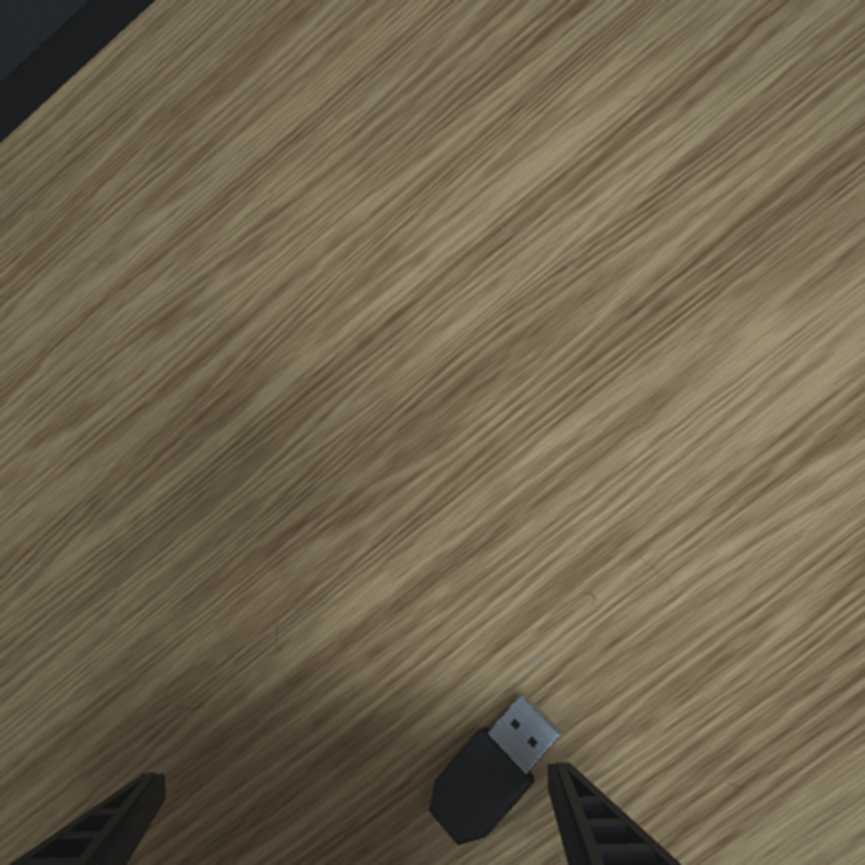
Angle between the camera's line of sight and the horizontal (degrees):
64
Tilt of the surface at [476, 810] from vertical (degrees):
90
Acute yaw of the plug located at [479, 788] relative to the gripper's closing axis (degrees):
45
